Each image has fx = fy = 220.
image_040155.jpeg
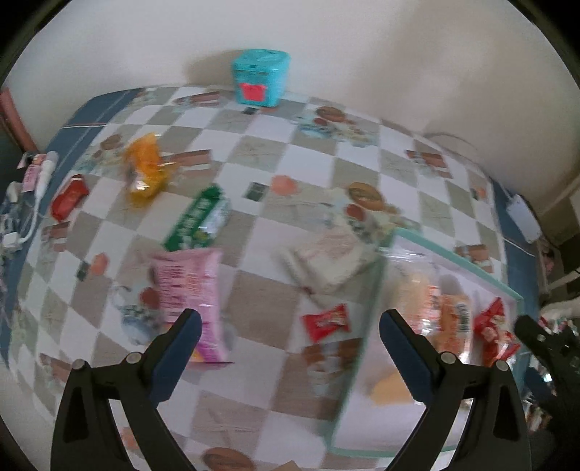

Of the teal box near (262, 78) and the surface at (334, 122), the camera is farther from the surface at (334, 122).
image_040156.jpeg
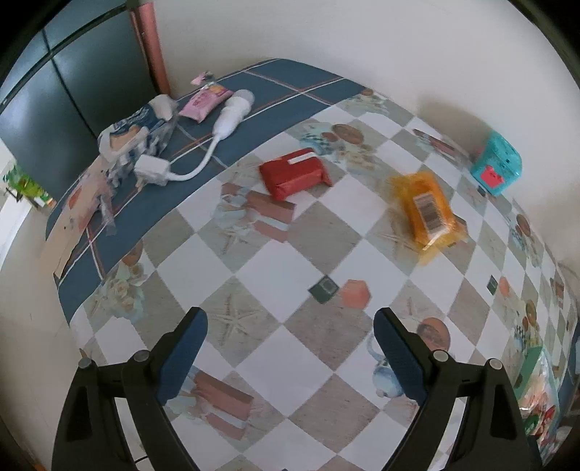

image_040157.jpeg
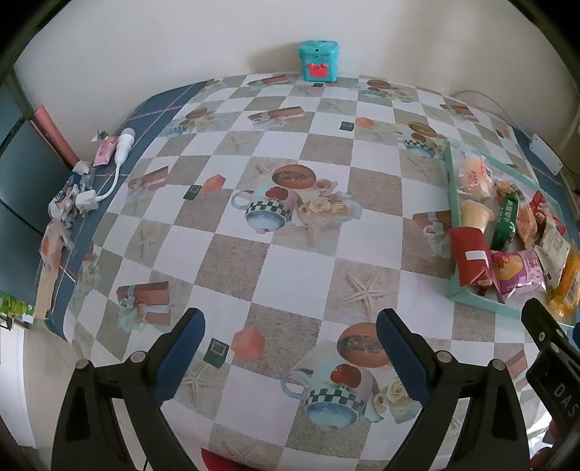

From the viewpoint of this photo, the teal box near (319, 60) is 31.8 centimeters away.
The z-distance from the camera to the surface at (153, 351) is 6.8 centimeters.
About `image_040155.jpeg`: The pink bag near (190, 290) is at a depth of 15.4 centimeters.
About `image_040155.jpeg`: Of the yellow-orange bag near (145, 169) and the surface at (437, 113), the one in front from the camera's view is the yellow-orange bag near (145, 169).
